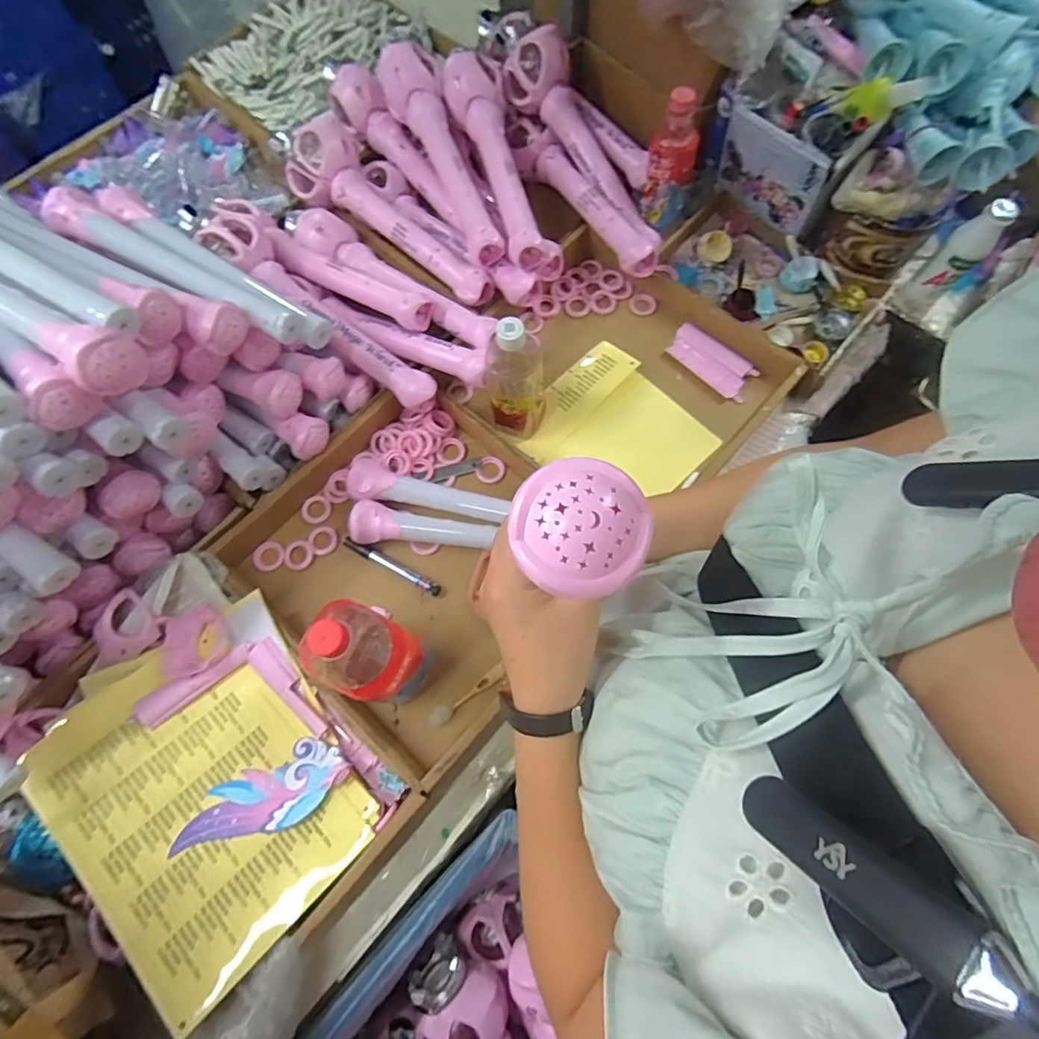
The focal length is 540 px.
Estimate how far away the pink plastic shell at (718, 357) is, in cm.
76.1
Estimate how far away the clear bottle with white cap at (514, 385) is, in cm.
65.5
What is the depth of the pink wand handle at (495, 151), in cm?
73.2
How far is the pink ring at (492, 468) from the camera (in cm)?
71.5
